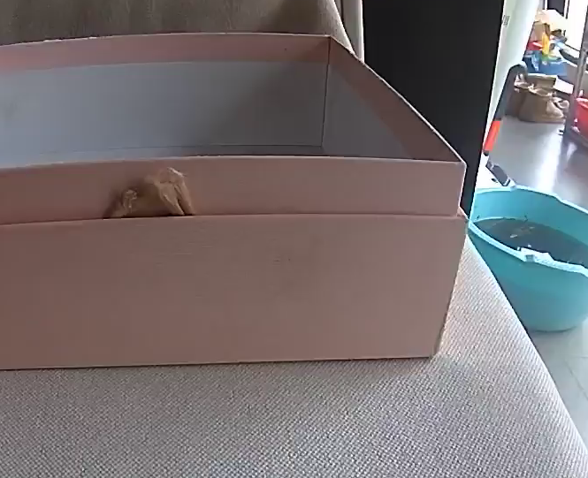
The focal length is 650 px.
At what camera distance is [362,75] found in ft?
1.00

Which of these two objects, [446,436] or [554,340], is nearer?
[446,436]

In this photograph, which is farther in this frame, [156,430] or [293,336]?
[293,336]

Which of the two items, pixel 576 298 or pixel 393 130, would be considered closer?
pixel 393 130

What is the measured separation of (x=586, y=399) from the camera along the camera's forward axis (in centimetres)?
108.7

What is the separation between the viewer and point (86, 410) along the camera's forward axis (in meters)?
0.18

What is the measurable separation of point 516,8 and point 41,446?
4.669ft

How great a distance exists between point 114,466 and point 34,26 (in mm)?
331

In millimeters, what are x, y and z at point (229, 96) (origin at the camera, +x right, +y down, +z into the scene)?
(-35, -81, 368)

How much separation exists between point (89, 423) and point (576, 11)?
3.54m

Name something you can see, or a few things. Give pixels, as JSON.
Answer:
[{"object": "blue basin", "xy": [546, 254]}]

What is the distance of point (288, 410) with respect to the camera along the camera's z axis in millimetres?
192

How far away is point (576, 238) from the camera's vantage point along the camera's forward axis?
1.38m

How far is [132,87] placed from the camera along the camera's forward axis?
13.99 inches

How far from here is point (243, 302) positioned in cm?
20.1

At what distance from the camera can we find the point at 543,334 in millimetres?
1247

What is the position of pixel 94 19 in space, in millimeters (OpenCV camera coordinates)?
(-123, -145, 397)

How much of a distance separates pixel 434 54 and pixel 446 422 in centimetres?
88.7
